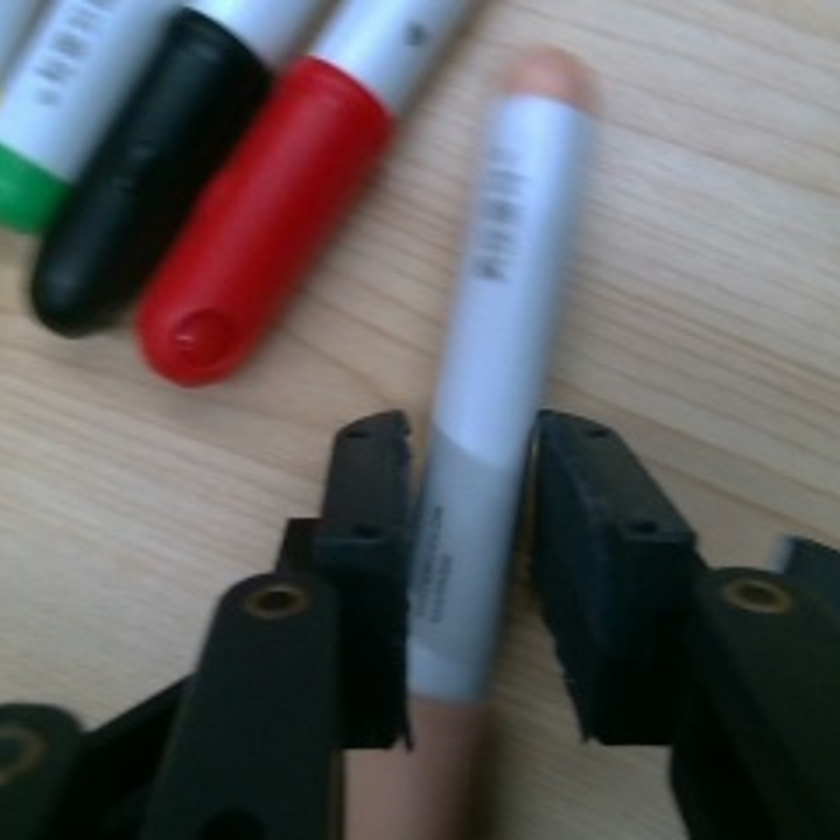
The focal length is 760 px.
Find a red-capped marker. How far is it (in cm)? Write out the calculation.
Location: (306, 159)
Endpoints: (241, 140), (343, 207)
Size in pixels = sqrt((343 - 241)^2 + (207 - 140)^2) = 122 px
True size ≈ 1.6 cm
Distance from the camera = focal length * true size / size in pixels = 760 * 1.6 / 122 = 10.0 cm
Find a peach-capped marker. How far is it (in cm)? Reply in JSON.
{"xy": [414, 785], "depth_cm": 10.5}
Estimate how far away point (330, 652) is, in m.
0.061
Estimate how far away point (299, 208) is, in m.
0.104
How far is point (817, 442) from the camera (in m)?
0.114
